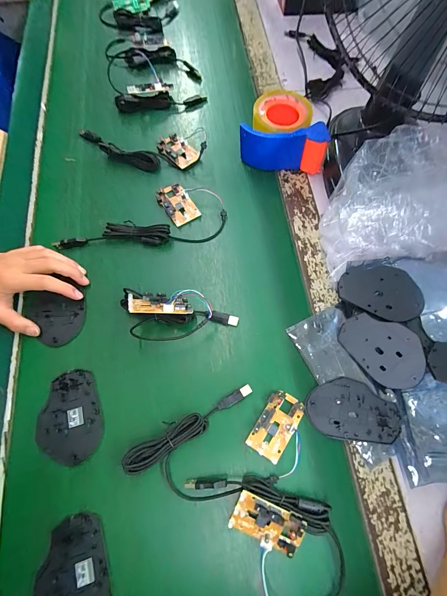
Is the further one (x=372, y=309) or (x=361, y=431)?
(x=372, y=309)

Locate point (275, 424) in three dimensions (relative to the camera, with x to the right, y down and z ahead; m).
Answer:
(0.068, 0.162, 0.312)

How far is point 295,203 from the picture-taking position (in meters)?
0.461

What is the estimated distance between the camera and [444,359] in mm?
288

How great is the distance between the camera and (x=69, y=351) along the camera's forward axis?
38.4 cm

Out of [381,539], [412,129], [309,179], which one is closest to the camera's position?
[381,539]

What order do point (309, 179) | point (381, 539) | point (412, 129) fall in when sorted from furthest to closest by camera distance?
1. point (309, 179)
2. point (412, 129)
3. point (381, 539)

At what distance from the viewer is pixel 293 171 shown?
0.487 m

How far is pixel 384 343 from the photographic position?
0.315m

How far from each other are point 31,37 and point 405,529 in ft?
3.696

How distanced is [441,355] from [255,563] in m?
0.321

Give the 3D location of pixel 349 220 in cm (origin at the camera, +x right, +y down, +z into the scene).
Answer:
(15.6, -8.9, 31.9)

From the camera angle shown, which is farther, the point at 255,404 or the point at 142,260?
the point at 142,260

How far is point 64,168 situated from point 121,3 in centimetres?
50.7

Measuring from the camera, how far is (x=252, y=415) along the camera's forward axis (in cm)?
32.2

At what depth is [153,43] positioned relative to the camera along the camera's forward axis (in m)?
0.654

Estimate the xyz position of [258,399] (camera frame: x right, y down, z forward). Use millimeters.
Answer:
(49, 136, 330)

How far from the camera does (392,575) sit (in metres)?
0.237

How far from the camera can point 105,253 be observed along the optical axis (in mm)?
451

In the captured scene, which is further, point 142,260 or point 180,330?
point 142,260

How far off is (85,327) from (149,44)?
0.633 m

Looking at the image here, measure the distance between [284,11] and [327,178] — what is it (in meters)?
0.530

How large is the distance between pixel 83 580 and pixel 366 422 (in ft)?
1.162
